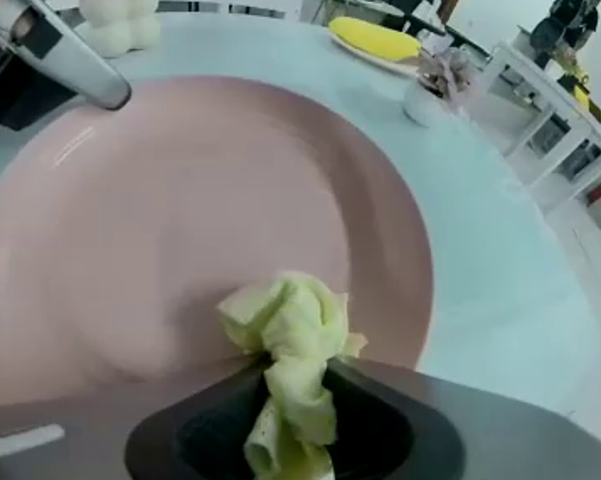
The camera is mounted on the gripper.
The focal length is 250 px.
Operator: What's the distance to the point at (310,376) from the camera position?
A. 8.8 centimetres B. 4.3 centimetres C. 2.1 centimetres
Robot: A.
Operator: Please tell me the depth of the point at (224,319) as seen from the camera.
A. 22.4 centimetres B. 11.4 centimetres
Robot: B.
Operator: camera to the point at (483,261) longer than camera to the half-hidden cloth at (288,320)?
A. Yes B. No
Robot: A.
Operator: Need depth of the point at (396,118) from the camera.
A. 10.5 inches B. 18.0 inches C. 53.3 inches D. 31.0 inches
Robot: A.
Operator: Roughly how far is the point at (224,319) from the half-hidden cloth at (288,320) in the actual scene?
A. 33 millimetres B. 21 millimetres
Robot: A.
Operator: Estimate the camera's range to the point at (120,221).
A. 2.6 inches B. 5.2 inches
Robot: B.
